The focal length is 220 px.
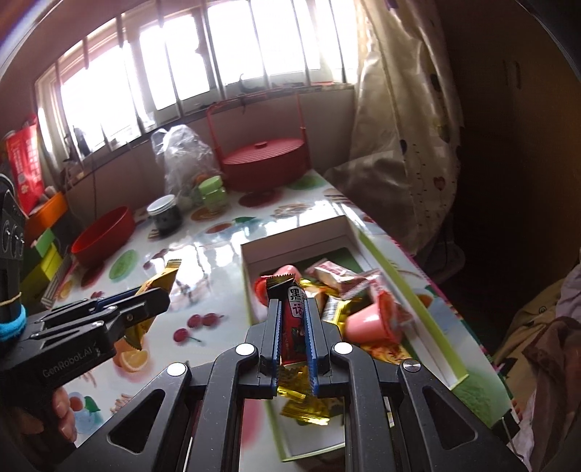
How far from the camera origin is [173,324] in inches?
9.54

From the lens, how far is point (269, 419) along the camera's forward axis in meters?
0.13

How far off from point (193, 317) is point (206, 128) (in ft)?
1.86

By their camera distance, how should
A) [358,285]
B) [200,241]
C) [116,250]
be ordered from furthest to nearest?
[116,250]
[200,241]
[358,285]

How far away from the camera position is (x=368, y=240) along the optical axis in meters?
0.24

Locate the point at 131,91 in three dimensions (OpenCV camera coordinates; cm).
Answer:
(-50.0, -49.1, 43.7)

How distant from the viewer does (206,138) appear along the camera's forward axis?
1.910 feet

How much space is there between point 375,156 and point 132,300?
67.4cm

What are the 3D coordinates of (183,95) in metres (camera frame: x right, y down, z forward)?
(-0.351, -0.499, 0.549)

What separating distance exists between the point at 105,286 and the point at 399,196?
29.66 inches

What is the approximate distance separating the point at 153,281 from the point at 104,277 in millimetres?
357

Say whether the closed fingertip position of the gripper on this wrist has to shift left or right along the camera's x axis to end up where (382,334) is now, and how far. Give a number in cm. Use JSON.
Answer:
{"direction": "right", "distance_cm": 7.4}

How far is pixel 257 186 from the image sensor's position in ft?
1.61

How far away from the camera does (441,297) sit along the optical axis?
0.667ft

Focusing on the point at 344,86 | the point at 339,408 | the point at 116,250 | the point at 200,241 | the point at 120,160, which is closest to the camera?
the point at 339,408

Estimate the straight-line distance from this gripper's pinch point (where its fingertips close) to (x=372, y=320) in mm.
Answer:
80

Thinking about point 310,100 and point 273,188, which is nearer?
point 273,188

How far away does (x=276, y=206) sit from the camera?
1.390 feet

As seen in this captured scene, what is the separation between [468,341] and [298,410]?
175mm

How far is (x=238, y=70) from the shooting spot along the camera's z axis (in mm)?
558

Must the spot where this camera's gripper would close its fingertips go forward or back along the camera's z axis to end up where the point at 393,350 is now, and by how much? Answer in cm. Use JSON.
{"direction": "forward", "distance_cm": 2.5}

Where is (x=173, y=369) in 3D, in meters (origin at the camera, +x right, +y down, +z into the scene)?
(-0.040, 0.042, 0.061)

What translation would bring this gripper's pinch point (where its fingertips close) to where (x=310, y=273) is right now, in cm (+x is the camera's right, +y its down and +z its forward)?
(2.3, -0.5, 12.6)

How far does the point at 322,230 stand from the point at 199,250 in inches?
8.14

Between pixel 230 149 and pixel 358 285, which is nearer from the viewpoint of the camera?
pixel 358 285

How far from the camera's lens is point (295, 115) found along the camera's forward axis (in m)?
0.63
